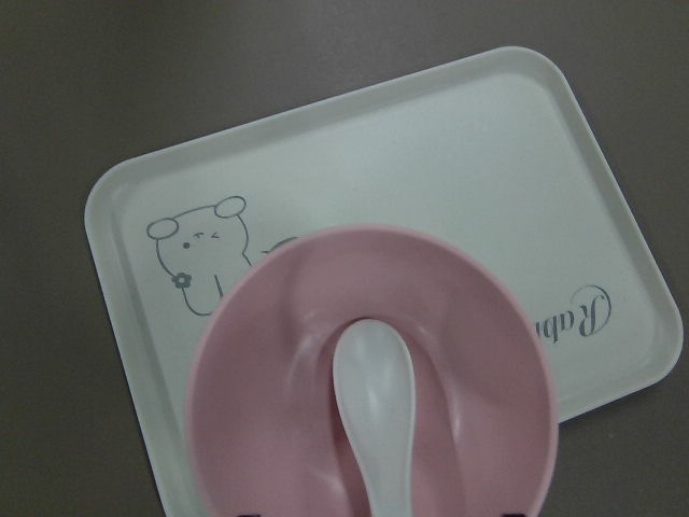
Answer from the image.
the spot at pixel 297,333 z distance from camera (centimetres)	23
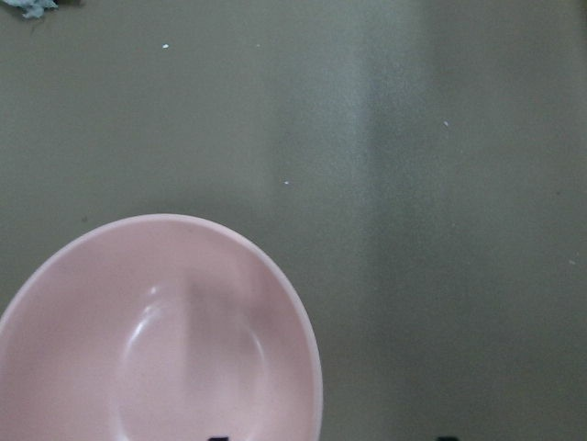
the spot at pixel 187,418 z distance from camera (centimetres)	20
